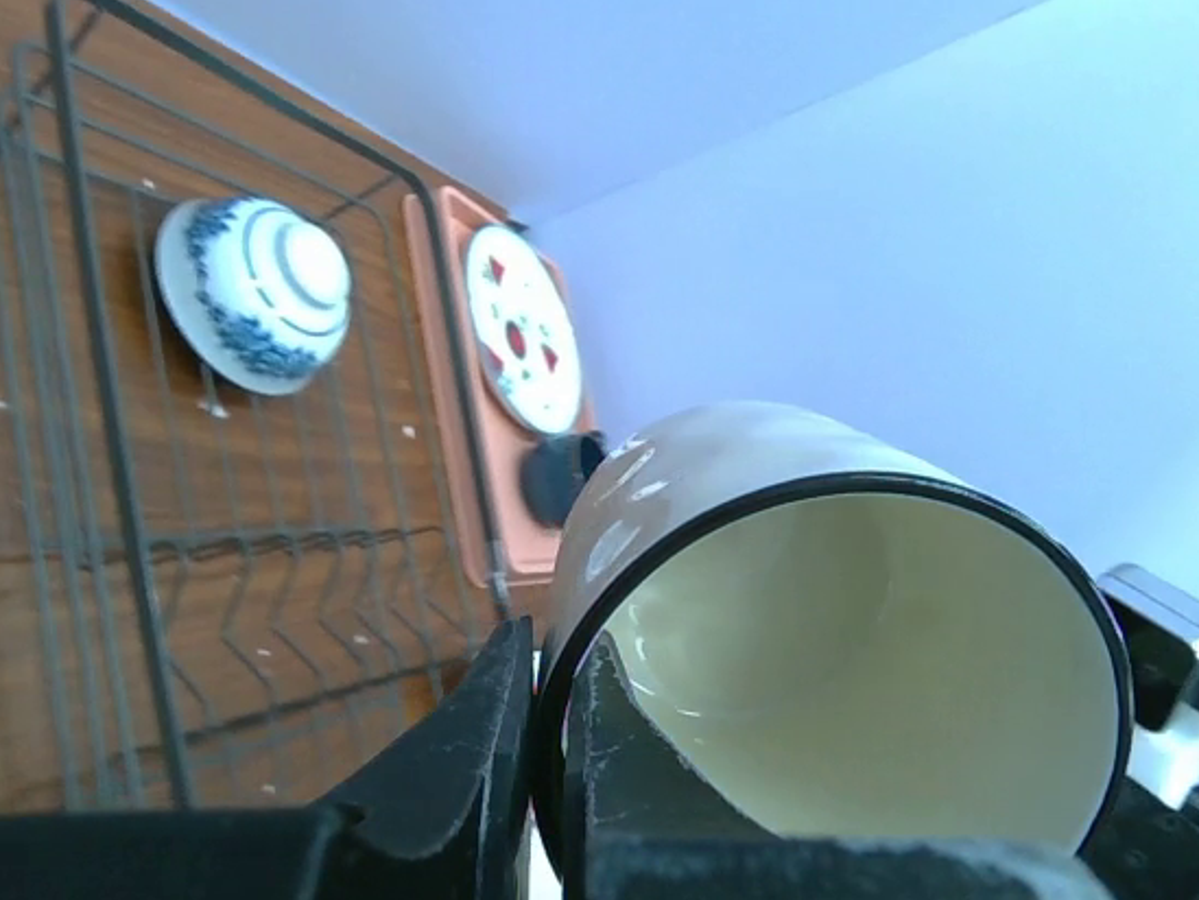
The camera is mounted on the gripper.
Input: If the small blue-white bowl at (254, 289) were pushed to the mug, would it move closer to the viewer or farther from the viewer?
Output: Closer.
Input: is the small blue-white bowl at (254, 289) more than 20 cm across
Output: No.
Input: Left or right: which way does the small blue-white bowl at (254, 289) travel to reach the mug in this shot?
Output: Right.
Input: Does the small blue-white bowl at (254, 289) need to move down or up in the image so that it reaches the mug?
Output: Down.
